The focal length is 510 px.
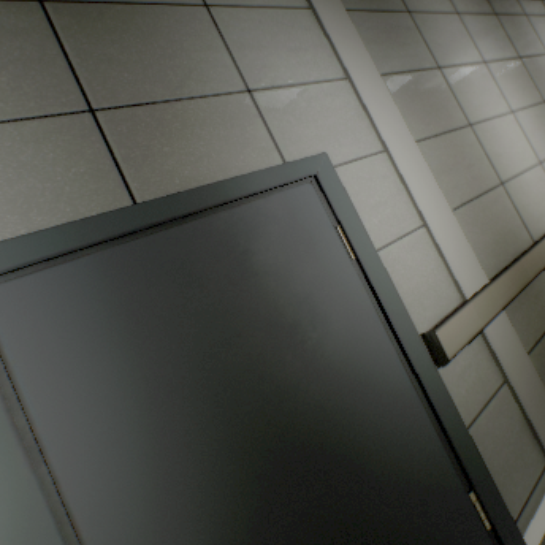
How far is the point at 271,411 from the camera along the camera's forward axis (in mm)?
1946

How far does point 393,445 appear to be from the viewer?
224 cm

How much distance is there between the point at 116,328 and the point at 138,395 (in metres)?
0.22

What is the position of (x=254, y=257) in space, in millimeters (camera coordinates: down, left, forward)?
(-72, 72, 2104)

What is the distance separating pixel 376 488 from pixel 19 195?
1.73 meters

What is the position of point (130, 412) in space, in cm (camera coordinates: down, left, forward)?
(43, 44, 165)

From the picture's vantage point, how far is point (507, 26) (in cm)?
473

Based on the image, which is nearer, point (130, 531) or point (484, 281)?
point (130, 531)

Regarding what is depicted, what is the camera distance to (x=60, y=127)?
180 centimetres

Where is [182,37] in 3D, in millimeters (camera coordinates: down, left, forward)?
(-1093, 411, 2255)

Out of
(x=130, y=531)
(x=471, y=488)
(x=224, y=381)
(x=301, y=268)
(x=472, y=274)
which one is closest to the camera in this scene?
(x=130, y=531)

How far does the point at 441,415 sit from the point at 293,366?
0.87m

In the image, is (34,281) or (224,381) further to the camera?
(224,381)

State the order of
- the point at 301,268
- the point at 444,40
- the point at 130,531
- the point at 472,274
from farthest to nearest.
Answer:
1. the point at 444,40
2. the point at 472,274
3. the point at 301,268
4. the point at 130,531

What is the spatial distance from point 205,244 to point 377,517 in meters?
1.26

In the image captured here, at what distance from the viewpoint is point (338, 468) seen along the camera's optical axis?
6.70 ft

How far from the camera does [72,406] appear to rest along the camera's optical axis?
5.13ft

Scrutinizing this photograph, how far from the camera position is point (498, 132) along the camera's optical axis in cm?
384

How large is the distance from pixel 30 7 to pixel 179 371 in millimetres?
1475

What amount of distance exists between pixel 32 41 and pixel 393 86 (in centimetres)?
218

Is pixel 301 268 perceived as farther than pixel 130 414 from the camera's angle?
Yes

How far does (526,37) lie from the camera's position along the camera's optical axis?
494 cm

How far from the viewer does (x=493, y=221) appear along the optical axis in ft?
11.0
